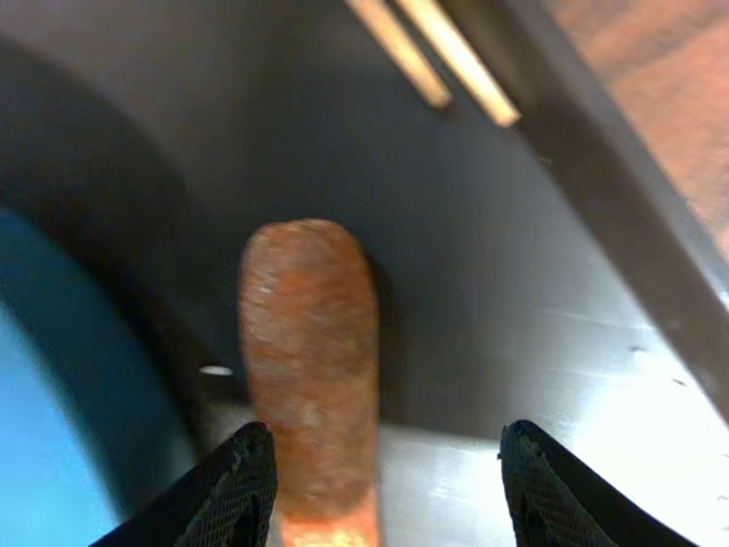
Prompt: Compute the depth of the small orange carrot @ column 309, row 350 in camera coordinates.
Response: about 0.093 meters

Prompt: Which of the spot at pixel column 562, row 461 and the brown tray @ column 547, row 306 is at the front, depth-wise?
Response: the spot at pixel column 562, row 461

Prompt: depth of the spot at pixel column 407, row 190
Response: about 0.109 meters

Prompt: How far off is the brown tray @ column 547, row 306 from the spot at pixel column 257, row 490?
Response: about 0.070 meters

